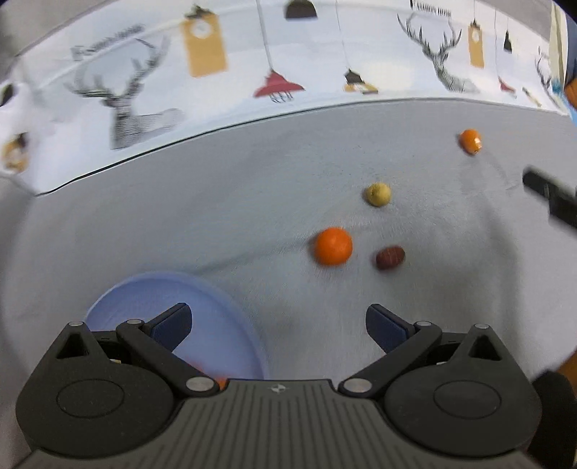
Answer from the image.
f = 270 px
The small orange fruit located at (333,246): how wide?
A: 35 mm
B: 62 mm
A
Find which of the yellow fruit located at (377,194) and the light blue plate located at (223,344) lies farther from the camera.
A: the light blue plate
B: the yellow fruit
B
